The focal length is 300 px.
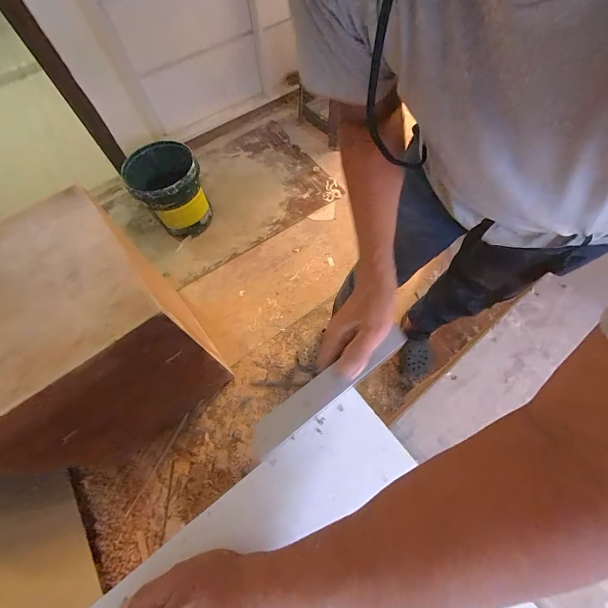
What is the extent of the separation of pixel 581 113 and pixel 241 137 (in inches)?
76.27

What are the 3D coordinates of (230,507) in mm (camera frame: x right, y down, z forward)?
(-72, 201, 301)

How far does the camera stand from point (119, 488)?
102.4cm

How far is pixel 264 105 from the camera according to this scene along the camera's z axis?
1963 millimetres

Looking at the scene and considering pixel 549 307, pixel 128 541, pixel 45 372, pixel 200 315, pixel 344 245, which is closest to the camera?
pixel 549 307

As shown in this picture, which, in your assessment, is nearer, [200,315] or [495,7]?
[495,7]

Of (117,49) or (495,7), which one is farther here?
(117,49)

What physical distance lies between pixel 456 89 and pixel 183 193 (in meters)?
1.25

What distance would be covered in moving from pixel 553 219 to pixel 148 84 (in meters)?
1.87

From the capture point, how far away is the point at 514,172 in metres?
0.27

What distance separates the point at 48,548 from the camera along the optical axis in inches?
39.61

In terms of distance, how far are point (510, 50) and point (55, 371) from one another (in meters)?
0.77

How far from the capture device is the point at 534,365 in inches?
14.34

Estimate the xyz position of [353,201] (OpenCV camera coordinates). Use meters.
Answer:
(0.068, -0.142, 0.422)

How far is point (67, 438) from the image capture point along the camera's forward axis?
2.510 ft

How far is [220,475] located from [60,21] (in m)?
1.75

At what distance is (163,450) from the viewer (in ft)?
3.52

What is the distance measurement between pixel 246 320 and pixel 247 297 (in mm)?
110

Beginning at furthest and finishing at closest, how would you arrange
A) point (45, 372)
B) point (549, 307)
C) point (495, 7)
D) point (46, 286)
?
point (46, 286) → point (45, 372) → point (549, 307) → point (495, 7)

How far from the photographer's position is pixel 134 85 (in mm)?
1458

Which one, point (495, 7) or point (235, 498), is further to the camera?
point (235, 498)

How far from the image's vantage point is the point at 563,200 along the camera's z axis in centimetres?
27.8

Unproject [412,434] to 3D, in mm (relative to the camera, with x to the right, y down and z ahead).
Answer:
(122, 146, 342)
